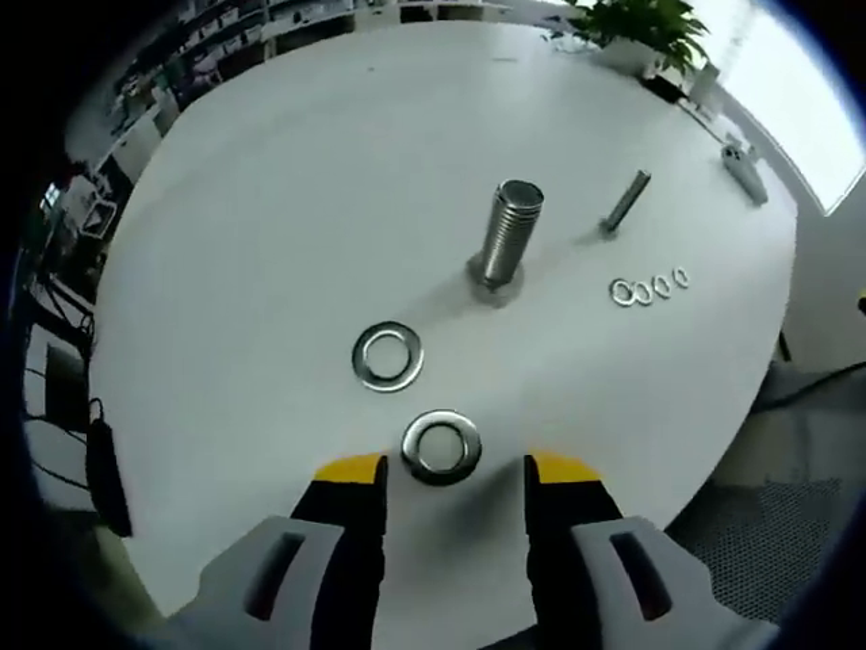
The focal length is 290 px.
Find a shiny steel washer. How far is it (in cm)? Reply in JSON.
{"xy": [383, 385], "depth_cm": 13.5}
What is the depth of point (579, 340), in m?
0.15
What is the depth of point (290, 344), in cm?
13.9
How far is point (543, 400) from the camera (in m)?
0.14
